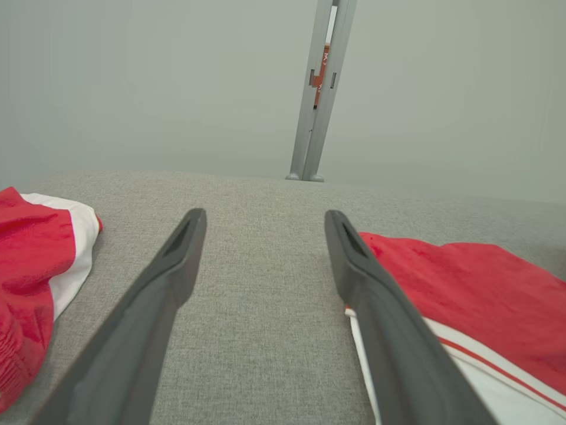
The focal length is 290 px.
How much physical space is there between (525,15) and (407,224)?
2.176 ft

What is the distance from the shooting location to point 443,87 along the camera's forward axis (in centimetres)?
71.5

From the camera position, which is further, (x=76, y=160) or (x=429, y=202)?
(x=76, y=160)

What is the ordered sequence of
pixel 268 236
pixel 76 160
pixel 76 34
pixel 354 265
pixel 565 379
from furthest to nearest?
pixel 76 160
pixel 76 34
pixel 268 236
pixel 565 379
pixel 354 265

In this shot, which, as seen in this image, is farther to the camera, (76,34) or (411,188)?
(411,188)

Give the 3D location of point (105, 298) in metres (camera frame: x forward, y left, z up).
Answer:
(0.217, 0.141, -0.069)

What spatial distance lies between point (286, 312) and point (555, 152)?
40.71 inches

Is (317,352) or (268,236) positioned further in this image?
(268,236)

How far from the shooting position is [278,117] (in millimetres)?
696

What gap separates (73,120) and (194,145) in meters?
0.287

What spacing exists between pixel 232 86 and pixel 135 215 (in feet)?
1.463

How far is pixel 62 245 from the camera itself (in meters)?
0.212

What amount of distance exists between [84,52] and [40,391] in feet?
2.171

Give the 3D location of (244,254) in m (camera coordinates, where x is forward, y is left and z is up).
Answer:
(0.280, 0.037, -0.041)

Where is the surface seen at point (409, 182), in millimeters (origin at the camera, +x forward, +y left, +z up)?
(843, -356, 85)

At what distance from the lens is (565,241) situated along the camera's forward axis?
0.411 metres

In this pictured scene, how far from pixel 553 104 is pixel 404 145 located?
0.407m

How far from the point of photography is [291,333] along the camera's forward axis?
220mm

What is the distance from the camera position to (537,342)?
0.720ft

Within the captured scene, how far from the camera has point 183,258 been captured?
7.9cm

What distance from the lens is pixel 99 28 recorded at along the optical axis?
1.765 feet

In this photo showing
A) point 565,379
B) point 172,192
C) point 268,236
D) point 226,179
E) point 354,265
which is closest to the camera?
point 354,265

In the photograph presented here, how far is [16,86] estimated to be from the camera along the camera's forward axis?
1.852 feet
